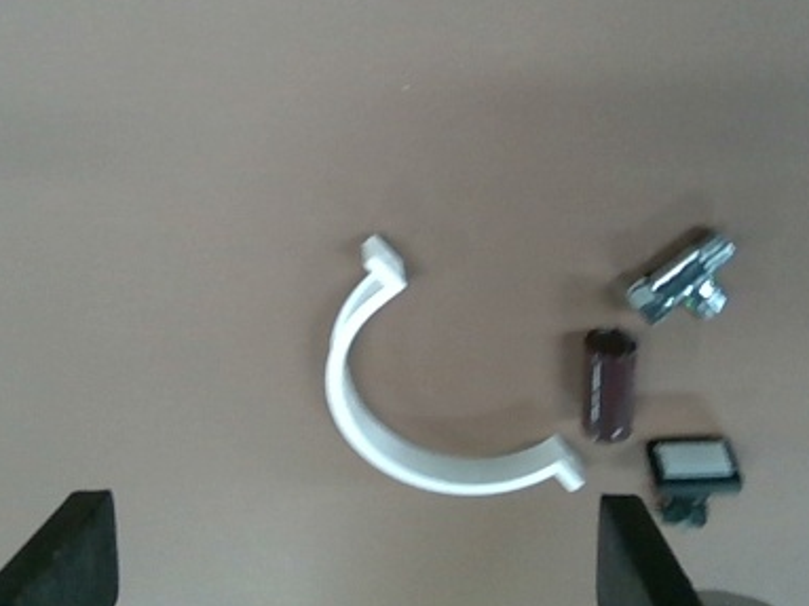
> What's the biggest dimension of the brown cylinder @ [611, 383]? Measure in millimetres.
Maybe 66 millimetres.
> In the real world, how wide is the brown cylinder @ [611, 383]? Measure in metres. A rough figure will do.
Probably around 0.03 metres.
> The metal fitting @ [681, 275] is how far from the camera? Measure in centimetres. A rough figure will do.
It's roughly 43 centimetres from the lens.
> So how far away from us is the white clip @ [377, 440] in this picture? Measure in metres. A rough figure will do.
0.49 metres or so.
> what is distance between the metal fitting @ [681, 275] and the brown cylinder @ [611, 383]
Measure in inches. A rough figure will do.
About 3 inches.
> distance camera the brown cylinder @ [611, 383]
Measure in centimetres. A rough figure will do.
Somewhere near 45 centimetres.
